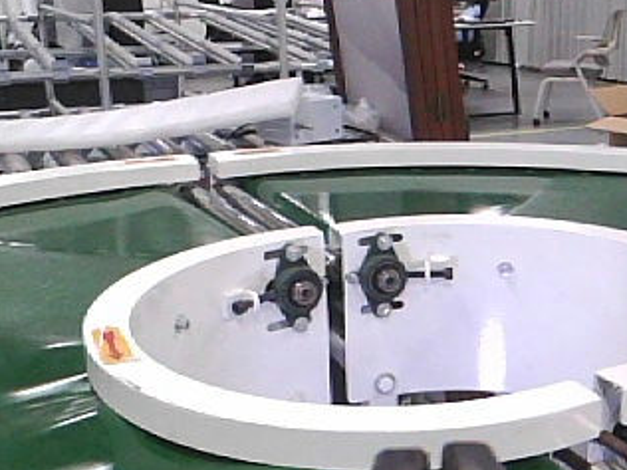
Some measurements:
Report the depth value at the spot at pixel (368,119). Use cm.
It's about 233 cm away.
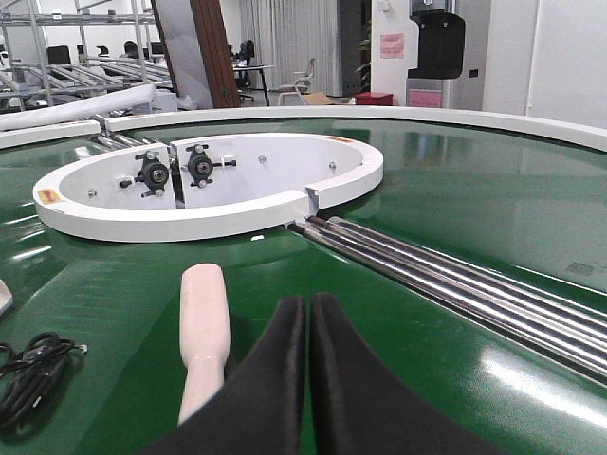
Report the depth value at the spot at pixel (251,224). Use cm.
It's about 65 cm away.
